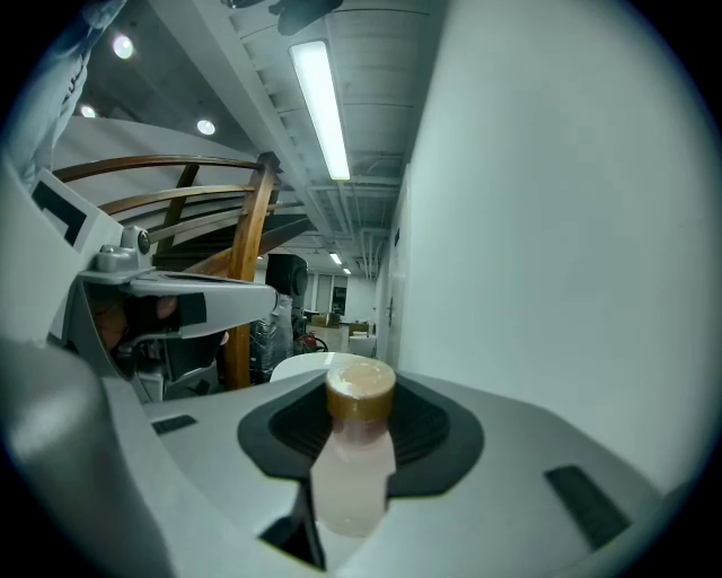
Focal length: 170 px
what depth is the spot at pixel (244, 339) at 1.027 m or so.
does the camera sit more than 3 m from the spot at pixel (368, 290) Yes.
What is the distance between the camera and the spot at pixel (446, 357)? Estimated at 0.441 m.
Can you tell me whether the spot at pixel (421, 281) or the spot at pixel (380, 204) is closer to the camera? The spot at pixel (421, 281) is nearer.
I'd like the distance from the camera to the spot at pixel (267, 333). Close to 1.400 m.
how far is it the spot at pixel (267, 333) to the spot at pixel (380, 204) roughly 1.923 m
